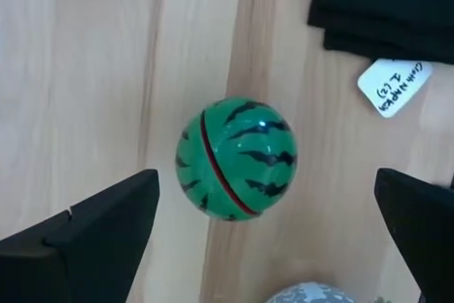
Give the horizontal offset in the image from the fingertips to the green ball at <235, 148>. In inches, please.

0.5 inches to the left

